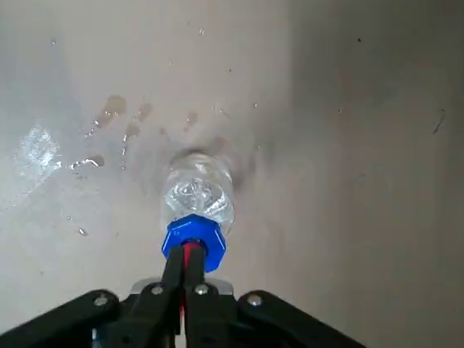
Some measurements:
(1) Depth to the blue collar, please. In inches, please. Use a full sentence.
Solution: The camera sees the blue collar at a depth of 7 inches.
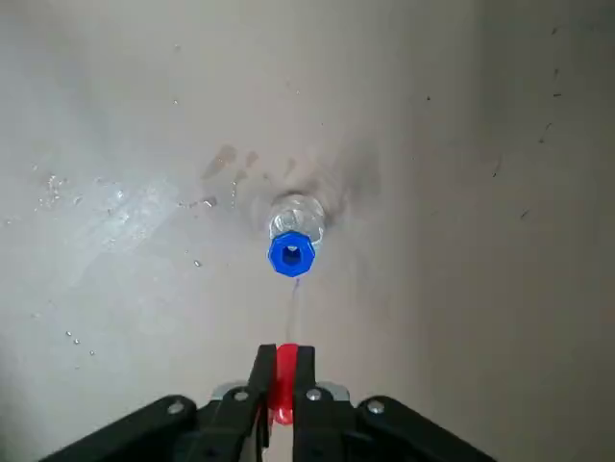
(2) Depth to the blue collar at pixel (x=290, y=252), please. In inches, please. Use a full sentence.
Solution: The camera sees the blue collar at pixel (x=290, y=252) at a depth of 12 inches.
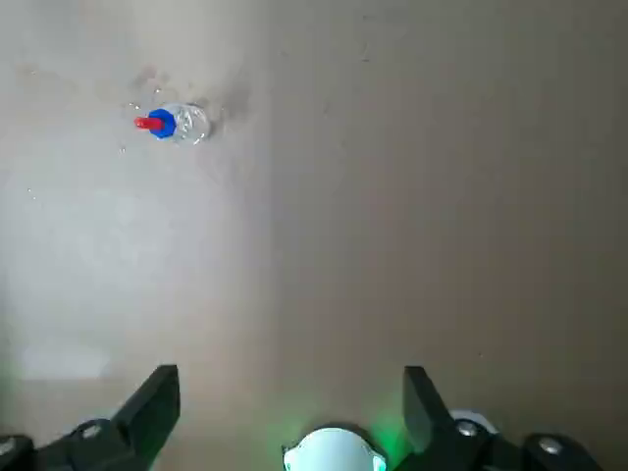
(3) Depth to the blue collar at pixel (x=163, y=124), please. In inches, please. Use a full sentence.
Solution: The camera sees the blue collar at pixel (x=163, y=124) at a depth of 19 inches.
